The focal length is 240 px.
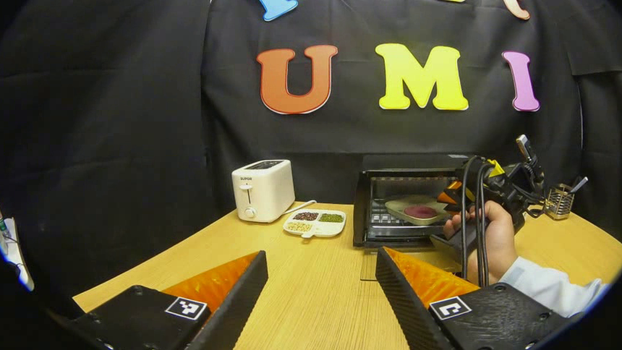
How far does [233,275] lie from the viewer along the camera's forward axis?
112 millimetres

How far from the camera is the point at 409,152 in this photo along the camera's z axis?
755 millimetres

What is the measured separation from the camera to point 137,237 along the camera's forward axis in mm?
619

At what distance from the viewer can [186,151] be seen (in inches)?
30.42

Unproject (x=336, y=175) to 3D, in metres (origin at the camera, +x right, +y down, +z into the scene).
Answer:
(0.093, 0.002, 0.831)

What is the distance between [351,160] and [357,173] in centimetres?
6.1

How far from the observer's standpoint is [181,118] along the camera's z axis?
730 millimetres

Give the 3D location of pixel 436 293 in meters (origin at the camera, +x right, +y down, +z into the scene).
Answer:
(0.056, 0.064, 0.081)

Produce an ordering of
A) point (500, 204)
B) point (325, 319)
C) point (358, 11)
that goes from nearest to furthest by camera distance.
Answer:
point (500, 204)
point (325, 319)
point (358, 11)

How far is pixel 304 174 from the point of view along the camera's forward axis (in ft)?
2.809

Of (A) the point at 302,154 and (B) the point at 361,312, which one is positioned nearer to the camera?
(B) the point at 361,312

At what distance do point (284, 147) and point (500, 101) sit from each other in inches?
33.86

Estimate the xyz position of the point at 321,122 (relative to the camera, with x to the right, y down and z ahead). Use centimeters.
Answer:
(3.7, -21.4, 81.1)

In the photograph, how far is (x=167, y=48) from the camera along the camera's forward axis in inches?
23.46

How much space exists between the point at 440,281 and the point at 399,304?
0.024m

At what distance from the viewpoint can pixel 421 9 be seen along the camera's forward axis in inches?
24.26

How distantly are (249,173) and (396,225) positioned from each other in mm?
389

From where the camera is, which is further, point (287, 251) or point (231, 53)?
point (231, 53)

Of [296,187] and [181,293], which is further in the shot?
[296,187]

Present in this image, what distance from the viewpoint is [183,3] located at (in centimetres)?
56.7

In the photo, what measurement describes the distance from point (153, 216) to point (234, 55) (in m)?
0.763

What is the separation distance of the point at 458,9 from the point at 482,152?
2.274 ft

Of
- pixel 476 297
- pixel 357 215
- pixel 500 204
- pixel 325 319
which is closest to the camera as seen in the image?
pixel 476 297
